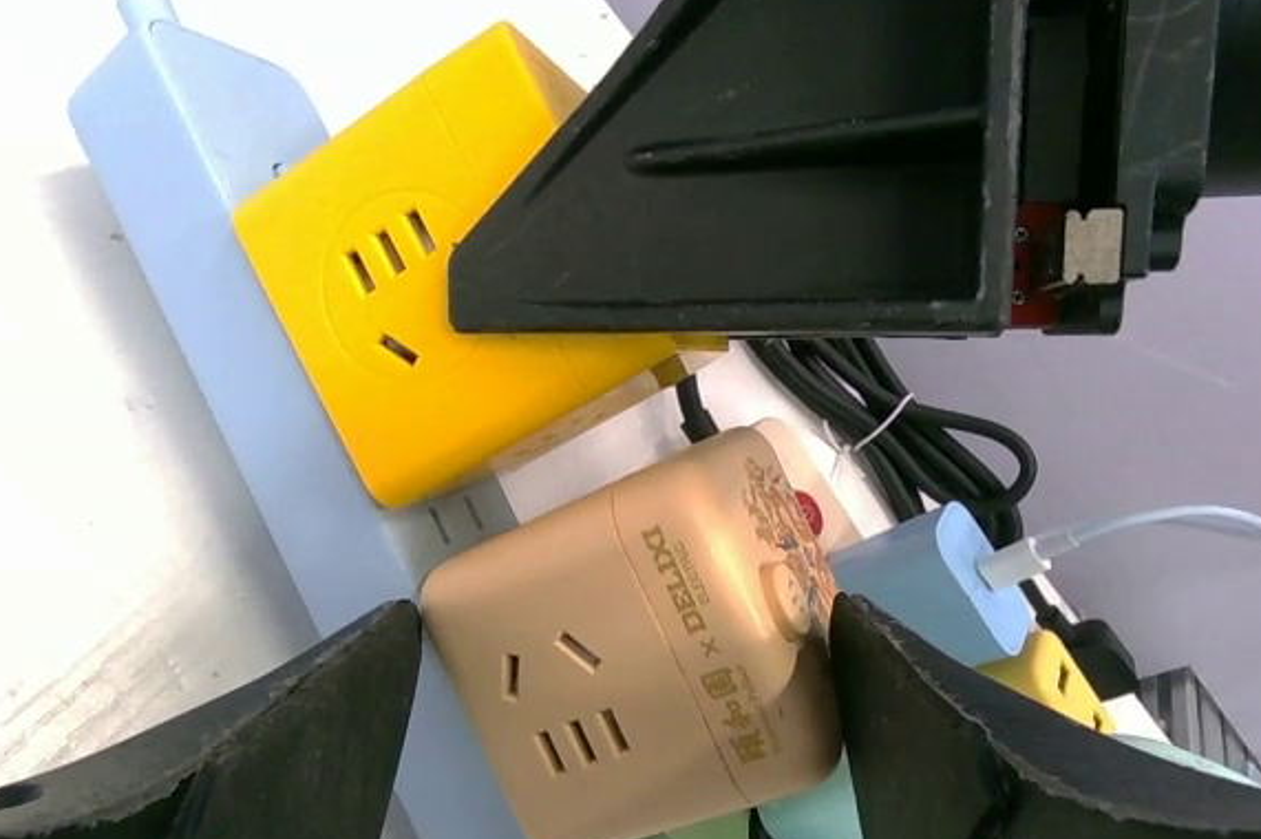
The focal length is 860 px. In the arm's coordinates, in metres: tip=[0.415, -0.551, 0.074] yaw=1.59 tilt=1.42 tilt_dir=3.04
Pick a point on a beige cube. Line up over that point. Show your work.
Beige cube: at (595, 716)
Spot straight below the gripper: (624, 613)
Error right in the picture ≈ -0.006 m
Error up in the picture ≈ -0.019 m
Picture right, in the arm's axes = (cos(yaw), sin(yaw)) = (cos(1.59), sin(1.59)) = (-0.019, 1.000)
Picture up, in the arm's axes = (-sin(yaw), cos(yaw)) = (-1.000, -0.019)
Move = error right · picture right + error up · picture up = -0.006 · (-0.019, 1.000) + (-0.019) · (-1.000, -0.019) = (0.019, -0.006) m
Target = tip + move = (0.415, -0.551) + (0.019, -0.006) = (0.434, -0.557) m
Length of the move = √(0.019² + (-0.006)²) = 0.01992 m
Lined up to begin with (within 0.02 m)? 0.01992 < 0.02, so yes
